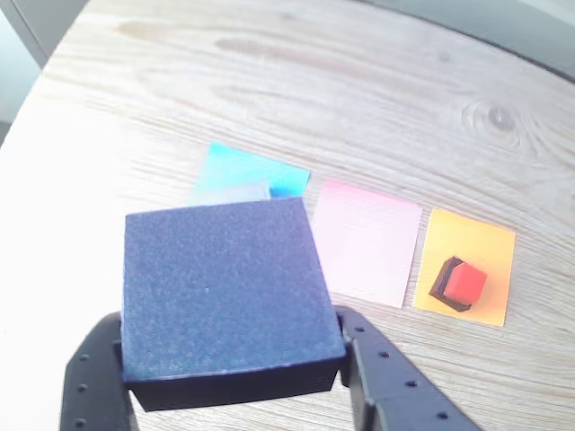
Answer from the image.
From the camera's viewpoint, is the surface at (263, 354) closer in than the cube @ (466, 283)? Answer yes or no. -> yes
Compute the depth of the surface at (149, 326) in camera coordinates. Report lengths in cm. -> 10.3 cm
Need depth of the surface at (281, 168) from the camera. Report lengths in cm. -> 40.8 cm
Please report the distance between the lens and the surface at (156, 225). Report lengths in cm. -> 12.4 cm
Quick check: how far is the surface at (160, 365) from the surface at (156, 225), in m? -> 0.052 m
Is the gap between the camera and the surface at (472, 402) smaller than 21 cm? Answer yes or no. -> no
